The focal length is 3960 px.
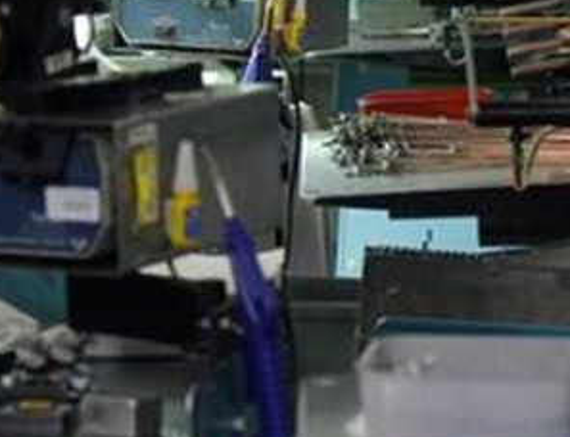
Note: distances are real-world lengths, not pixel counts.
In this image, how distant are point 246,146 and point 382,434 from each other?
753 mm

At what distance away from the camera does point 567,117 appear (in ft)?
21.5

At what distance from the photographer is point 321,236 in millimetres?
6762

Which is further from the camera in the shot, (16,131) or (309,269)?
(309,269)

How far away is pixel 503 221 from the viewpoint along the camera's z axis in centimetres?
636

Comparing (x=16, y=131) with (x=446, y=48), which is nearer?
(x=16, y=131)

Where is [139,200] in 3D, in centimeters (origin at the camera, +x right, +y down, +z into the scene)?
(-15, -2, 420)

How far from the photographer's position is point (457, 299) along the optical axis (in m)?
5.15

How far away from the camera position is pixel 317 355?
476cm

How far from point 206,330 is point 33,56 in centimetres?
36

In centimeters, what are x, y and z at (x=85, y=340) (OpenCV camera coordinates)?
(-23, 14, 449)

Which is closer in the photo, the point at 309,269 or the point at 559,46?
the point at 309,269

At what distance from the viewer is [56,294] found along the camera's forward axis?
4653 millimetres

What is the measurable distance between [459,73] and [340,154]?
2690mm

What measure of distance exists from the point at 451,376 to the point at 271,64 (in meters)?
4.41

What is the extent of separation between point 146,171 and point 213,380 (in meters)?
0.25

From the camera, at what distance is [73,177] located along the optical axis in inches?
165

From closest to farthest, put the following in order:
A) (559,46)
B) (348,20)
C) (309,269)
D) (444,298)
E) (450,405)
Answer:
1. (450,405)
2. (444,298)
3. (309,269)
4. (559,46)
5. (348,20)

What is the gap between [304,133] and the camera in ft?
24.4

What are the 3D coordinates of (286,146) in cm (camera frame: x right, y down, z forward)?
(0, -12, 645)

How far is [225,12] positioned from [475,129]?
1.94 meters

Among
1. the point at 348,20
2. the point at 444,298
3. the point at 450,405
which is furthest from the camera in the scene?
the point at 348,20

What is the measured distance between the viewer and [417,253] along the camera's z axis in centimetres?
546
